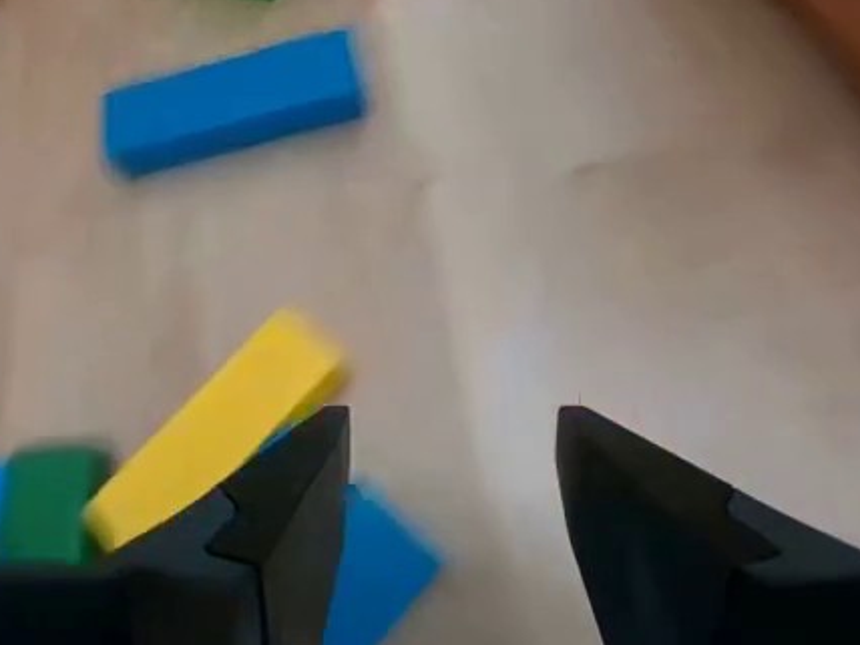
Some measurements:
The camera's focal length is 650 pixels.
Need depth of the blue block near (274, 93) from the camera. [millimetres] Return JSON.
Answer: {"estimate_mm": 215}
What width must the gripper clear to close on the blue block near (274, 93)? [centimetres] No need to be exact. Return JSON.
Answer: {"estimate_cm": 3}
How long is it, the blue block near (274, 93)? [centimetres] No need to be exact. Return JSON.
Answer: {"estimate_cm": 9}
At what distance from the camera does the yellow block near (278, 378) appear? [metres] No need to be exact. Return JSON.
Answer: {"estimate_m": 0.18}
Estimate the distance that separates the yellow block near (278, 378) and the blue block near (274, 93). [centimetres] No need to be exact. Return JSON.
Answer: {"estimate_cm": 10}
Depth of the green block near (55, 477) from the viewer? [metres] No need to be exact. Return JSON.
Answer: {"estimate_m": 0.17}
